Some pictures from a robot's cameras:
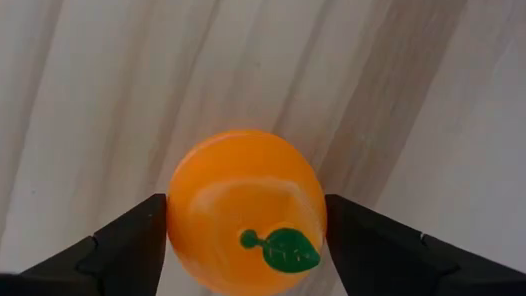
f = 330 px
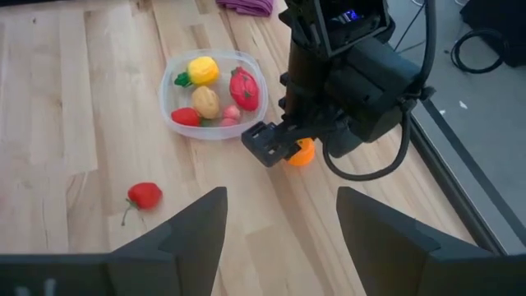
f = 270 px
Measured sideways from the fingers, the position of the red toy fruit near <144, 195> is 17.3 cm to the left.
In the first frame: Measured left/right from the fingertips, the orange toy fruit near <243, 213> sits 0.3 cm to the left.
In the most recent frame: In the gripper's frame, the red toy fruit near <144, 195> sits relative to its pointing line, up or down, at 13.4 cm down.
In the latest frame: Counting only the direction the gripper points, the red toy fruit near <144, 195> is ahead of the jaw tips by 22.8 cm.
